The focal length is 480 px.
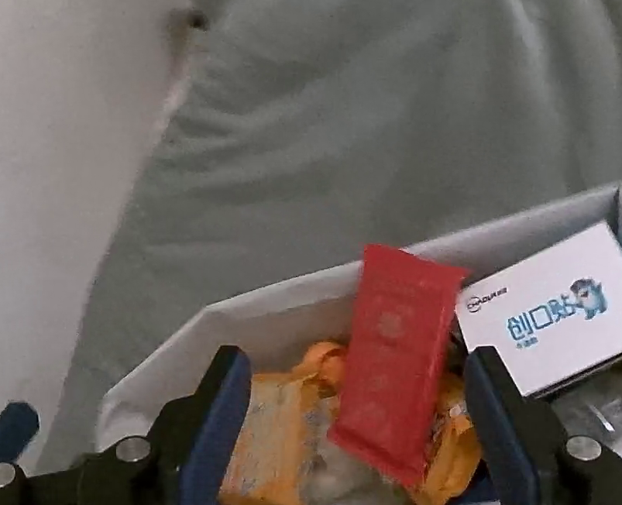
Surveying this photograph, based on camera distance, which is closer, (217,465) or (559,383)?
(217,465)

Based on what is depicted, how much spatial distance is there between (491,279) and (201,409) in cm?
15.6

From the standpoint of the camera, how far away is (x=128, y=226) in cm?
44.8

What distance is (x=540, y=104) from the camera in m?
0.28

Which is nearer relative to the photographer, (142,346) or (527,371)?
(527,371)

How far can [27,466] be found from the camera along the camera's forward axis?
1.598 ft

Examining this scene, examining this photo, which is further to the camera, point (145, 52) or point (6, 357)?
point (145, 52)

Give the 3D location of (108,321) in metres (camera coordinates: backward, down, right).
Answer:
(-0.432, 0.068, -0.198)

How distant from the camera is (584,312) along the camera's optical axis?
0.18m

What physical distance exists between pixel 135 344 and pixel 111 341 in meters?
0.04

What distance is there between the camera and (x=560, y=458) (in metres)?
0.07

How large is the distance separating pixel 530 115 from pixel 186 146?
0.30 meters

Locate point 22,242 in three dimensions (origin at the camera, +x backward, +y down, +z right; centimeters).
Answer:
(-58.0, -1.1, -40.7)

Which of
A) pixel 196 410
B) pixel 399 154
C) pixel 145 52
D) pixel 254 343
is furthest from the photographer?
pixel 145 52

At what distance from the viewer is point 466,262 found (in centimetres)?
22.9

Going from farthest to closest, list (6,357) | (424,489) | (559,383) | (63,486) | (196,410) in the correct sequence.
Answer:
(6,357), (424,489), (559,383), (196,410), (63,486)

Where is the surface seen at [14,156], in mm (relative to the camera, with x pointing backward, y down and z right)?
(-592, -134, -440)

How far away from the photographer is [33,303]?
1.880 ft

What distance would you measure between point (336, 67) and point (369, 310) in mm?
230

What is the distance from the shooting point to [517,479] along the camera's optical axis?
7.4 cm

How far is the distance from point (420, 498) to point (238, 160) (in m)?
0.30

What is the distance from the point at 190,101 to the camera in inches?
16.96

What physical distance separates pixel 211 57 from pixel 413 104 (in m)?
0.21
